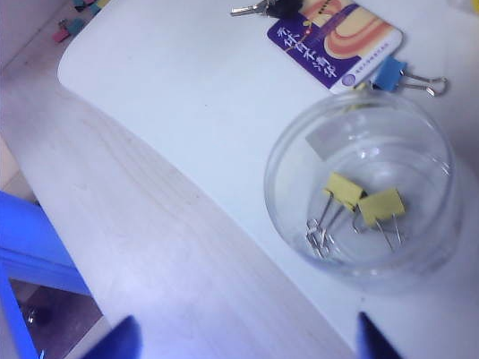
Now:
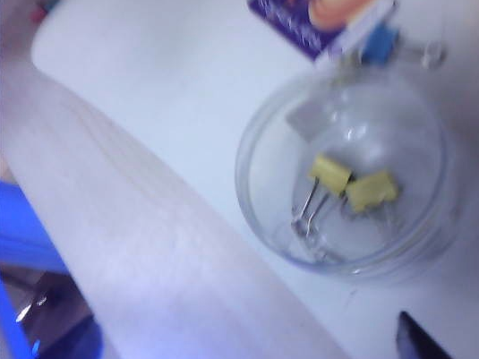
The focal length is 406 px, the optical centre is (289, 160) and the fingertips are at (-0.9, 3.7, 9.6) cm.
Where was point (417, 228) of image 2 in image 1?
[422, 239]
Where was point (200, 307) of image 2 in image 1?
[212, 315]
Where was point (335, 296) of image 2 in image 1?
[346, 302]
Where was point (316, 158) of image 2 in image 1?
[331, 175]
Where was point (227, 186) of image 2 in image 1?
[252, 198]
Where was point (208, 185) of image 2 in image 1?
[230, 198]
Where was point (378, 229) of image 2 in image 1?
[387, 240]
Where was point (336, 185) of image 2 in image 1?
[349, 200]
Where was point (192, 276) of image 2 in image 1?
[205, 285]
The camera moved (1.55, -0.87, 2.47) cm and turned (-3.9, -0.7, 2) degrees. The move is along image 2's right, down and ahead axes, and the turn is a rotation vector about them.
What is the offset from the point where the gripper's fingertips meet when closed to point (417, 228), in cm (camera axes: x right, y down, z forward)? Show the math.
Match in image 1: (422, 239)
Lens distortion: small
Without the rotation = (422, 239) rotated by (3.9, 0.7, -2) degrees = (428, 206)
Shift in y = 206 − 228 = -22 px
Pixels from centre = 206 − 160 = 46 px
Depth = (focal length × move down − pixels from centre × move ahead) ÷ shift = (406 × (-0.87) − 46 × 2.47) ÷ (-22) = (-353.22 − 113.62) ÷ (-22) = -466.84 ÷ (-22) = 21.2 cm
Right of the camera = (x − centre x) × depth ÷ focal length = (417 − 289) × 21.2 ÷ 406 = 6.7 cm
Down from the camera = (y − centre y) × depth ÷ focal length = (228 − 160) × 21.2 ÷ 406 = 3.6 cm
From the fingertips = (right, down, depth) − fingertips = (6.7, 3.6, 21.2) − (-0.9, 3.7, 9.6) = (7.6, -0.1, 11.6) cm
Between the fingers? no
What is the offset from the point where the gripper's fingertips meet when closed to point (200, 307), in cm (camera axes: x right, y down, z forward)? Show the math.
Match in image 1: (212, 315)
Lens distortion: small
Without the rotation = (212, 315) rotated by (3.9, 0.7, -2) degrees = (224, 286)
Shift in x = 224 − 200 = 24 px
Pixels from centre = 224 − 289 = -65 px
Depth = (focal length × move right − pixels from centre × move ahead) ÷ shift = (406 × 1.55 − (-65) × 2.47) ÷ 24 = (629.3 − (-160.55)) ÷ 24 = 789.85 ÷ 24 = 32.9 cm
Right of the camera = (x − centre x) × depth ÷ focal length = (200 − 289) × 32.9 ÷ 406 = -7.2 cm
Down from the camera = (y − centre y) × depth ÷ focal length = (307 − 160) × 32.9 ÷ 406 = 11.9 cm
From the fingertips = (right, down, depth) − fingertips = (-7.2, 11.9, 32.9) − (-0.9, 3.7, 9.6) = (-6.3, 8.2, 23.3) cm
Between the fingers? no
